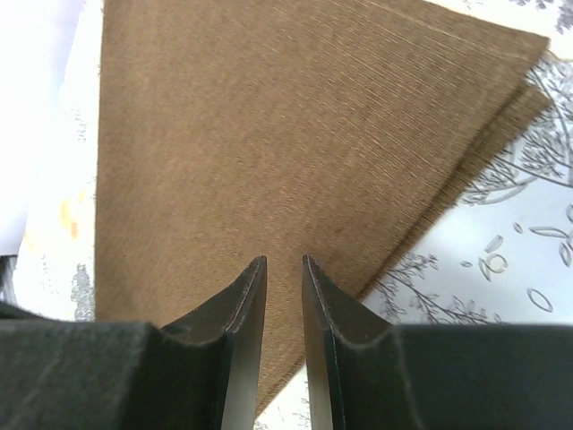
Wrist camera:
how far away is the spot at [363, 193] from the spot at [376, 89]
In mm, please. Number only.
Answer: 45
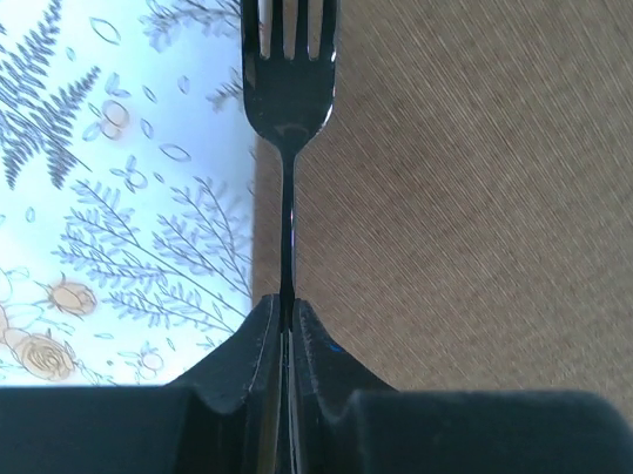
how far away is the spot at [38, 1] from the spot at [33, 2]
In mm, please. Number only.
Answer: 2
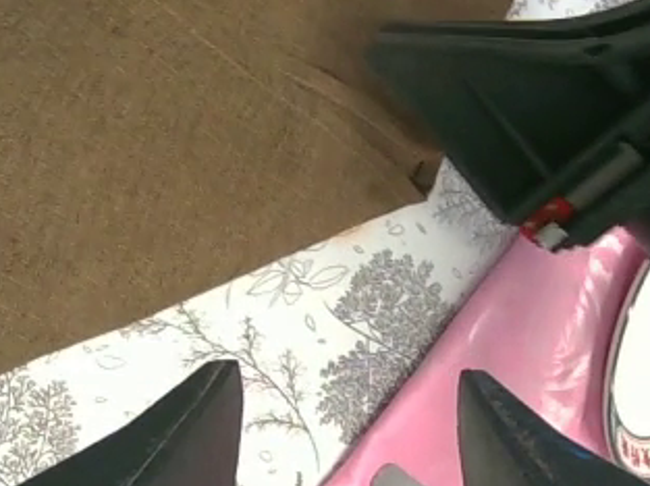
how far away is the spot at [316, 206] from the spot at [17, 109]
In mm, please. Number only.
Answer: 122
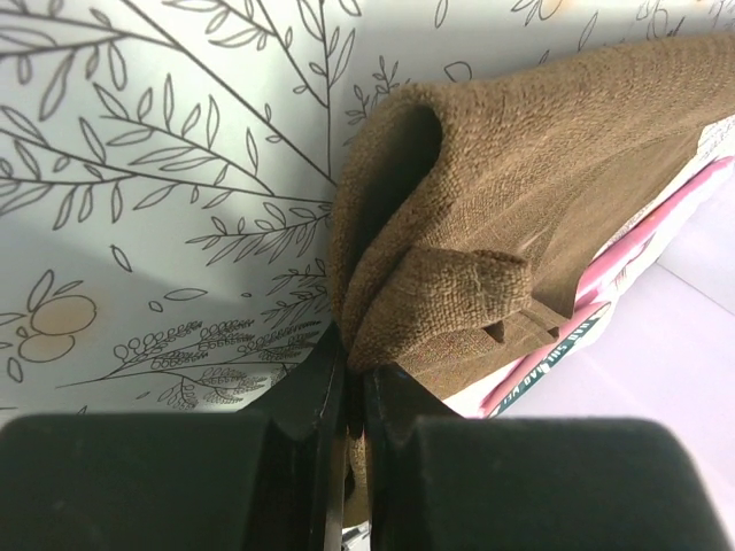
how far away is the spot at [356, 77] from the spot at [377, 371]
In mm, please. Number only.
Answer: 61
